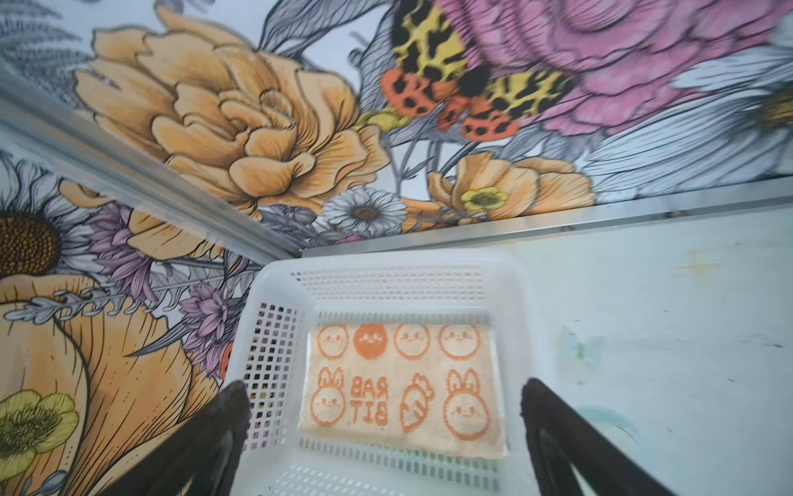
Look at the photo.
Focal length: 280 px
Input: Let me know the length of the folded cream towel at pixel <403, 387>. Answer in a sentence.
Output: Tip to tip, the folded cream towel at pixel <403, 387> measures about 0.250 m.
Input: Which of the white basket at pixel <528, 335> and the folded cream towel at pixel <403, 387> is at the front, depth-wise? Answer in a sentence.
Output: Between the white basket at pixel <528, 335> and the folded cream towel at pixel <403, 387>, the one more in the foreground is the white basket.
